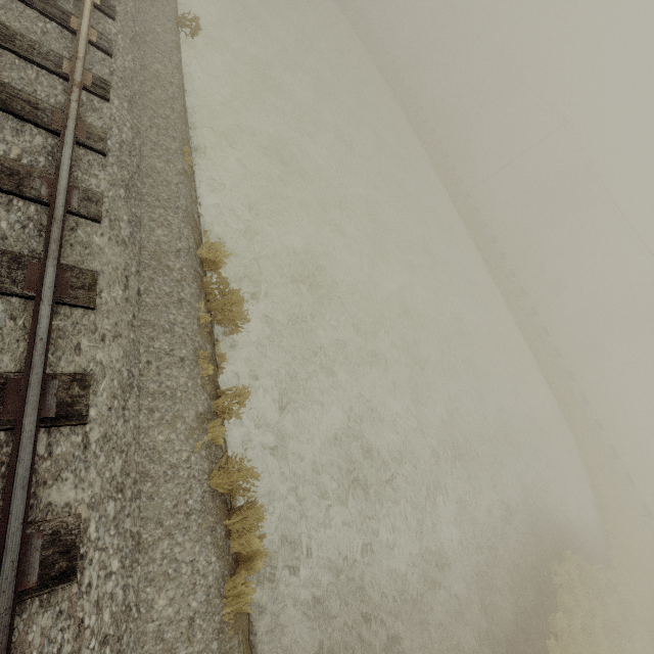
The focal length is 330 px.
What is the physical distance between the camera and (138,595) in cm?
328

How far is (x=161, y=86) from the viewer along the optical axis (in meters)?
7.28

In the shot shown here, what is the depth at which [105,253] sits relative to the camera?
4.48 meters

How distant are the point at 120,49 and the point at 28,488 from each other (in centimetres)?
814

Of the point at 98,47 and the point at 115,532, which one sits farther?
the point at 98,47

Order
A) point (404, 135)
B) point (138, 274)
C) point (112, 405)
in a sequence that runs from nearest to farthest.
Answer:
1. point (112, 405)
2. point (138, 274)
3. point (404, 135)

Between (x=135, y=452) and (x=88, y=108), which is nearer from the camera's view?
(x=135, y=452)

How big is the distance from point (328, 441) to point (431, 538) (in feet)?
11.9

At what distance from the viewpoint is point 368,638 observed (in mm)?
5508

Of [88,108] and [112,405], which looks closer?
[112,405]

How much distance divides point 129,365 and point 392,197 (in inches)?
732

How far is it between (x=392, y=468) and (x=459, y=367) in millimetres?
7597

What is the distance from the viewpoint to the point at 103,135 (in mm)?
5293

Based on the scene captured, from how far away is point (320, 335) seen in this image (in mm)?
8688

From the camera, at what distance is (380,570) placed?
634cm

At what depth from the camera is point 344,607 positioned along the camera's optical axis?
5.48m

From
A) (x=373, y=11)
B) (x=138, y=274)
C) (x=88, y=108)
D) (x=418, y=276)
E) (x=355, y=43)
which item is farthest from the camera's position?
(x=373, y=11)

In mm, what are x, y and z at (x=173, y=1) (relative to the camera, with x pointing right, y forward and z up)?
(-4508, 9586, 9541)

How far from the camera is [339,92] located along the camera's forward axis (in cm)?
2241

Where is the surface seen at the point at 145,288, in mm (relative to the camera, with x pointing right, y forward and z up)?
(-2676, 4824, 565)

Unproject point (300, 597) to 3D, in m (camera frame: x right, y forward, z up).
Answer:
(-0.41, 5.09, -4.20)
